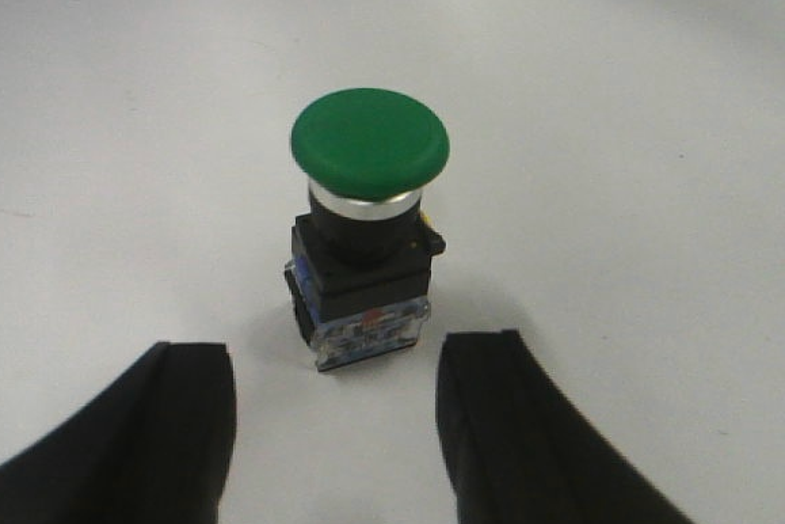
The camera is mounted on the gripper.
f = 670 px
Find the distance between the green button and the camera. Give it in mm. Roughly is fine. Spell it out. One hundred sixty millimetres
What's the minimum gripper opening that fits around the green button, in mm? Roughly is fine. Spell it out. Thirty-eight millimetres
